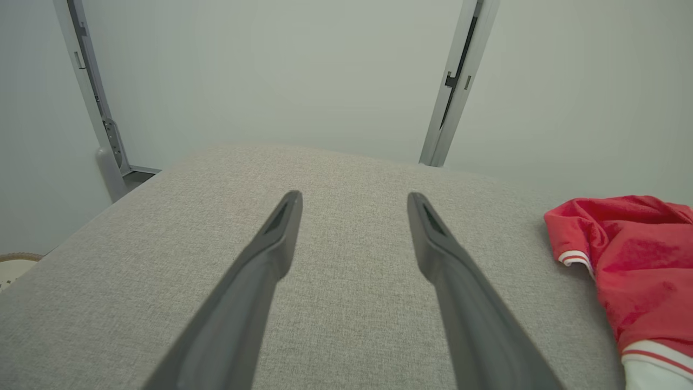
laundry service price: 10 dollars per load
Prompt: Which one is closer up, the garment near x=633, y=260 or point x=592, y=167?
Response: the garment near x=633, y=260

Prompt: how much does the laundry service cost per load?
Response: it costs 10 dollars per load.

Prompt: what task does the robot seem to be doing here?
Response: probably handling or folding clothing

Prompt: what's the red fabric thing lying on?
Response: it's lying on the grey fabric-like surface.

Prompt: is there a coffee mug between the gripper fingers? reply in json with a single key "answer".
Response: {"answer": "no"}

